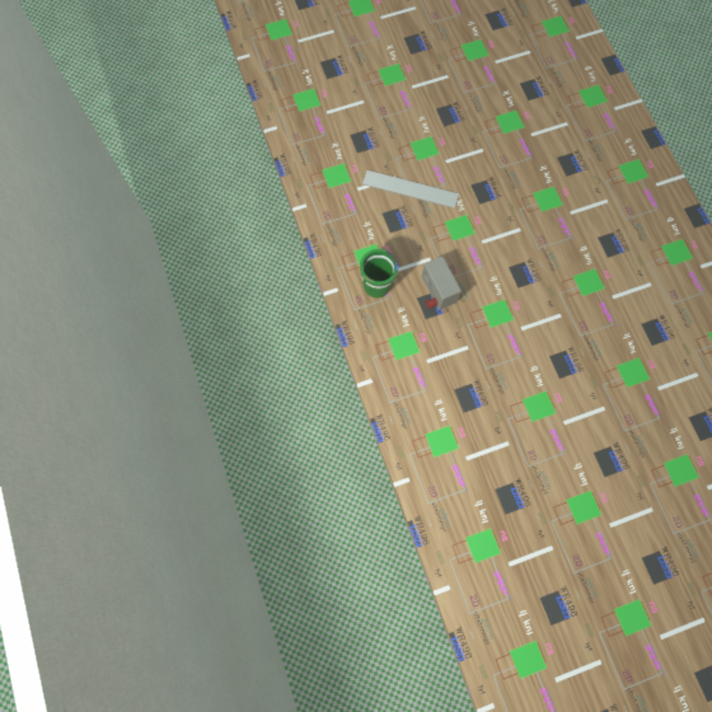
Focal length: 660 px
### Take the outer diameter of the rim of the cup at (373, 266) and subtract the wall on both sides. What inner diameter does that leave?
Around 4.8 centimetres.

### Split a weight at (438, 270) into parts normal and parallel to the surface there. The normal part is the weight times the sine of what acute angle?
Around 89 deg.

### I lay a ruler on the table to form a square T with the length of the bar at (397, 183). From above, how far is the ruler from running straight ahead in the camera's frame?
Around 16 deg.

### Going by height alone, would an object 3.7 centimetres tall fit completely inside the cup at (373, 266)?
Yep.

